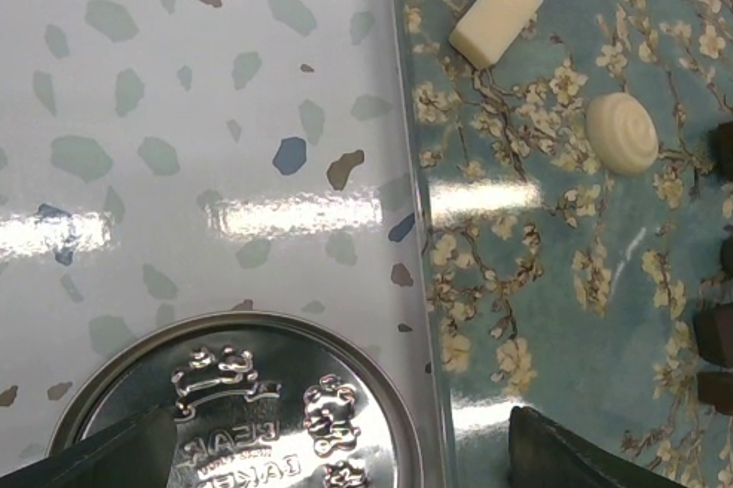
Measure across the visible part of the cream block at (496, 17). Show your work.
Physical span ≈ 2.1 cm
Opposite edges: (475, 0), (518, 35)
Apparent span = √((518 − 475)² + (35 − 0)²) = 55 px
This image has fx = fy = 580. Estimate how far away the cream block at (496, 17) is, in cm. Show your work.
Distance = focal length × physical span / apparent span = 580 × 2.1 / 55 = 22.1 cm
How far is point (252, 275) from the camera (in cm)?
22.2
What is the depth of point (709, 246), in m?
0.277
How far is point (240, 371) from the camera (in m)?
0.221
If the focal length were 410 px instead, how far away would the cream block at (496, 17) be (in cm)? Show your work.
Distance = focal length × physical span / apparent span = 410 × 2.1 / 55 = 15.7 cm
